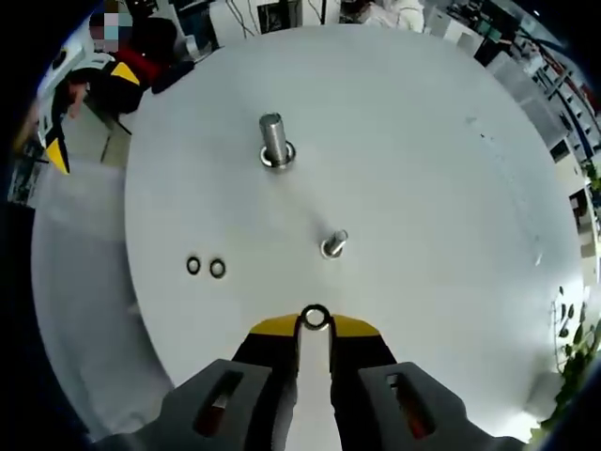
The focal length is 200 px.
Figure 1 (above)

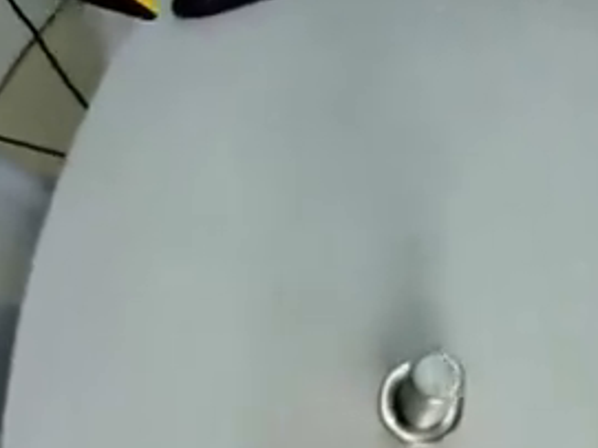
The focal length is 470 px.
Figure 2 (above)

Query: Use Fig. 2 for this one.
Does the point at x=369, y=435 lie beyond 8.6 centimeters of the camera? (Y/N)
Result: Y
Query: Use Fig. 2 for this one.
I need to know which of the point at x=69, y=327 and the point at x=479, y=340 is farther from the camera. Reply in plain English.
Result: The point at x=69, y=327 sits farther back.
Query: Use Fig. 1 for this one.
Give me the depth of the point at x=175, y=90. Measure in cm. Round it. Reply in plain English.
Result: It's 26 centimeters away.
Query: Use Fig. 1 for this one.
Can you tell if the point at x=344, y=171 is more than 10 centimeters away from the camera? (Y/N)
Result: Y
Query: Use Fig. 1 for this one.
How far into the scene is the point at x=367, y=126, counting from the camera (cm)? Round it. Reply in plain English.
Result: Roughly 22 centimeters.
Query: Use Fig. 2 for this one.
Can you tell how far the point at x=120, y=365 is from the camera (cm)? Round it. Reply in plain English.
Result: Close to 22 centimeters.
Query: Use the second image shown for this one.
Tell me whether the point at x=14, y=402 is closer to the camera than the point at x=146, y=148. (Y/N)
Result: Y
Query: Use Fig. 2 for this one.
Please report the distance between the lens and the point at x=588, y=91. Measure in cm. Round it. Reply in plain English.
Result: Close to 29 centimeters.
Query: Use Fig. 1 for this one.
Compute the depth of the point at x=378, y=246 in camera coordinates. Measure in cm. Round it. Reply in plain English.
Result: 18 centimeters.
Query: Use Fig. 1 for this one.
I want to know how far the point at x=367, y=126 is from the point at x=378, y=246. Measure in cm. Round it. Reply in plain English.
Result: Just about 15 centimeters.
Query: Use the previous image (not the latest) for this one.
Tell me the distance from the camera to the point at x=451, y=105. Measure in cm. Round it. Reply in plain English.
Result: Its depth is about 24 centimeters.
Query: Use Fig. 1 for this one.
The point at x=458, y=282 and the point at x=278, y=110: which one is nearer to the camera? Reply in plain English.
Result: The point at x=458, y=282 is closer.
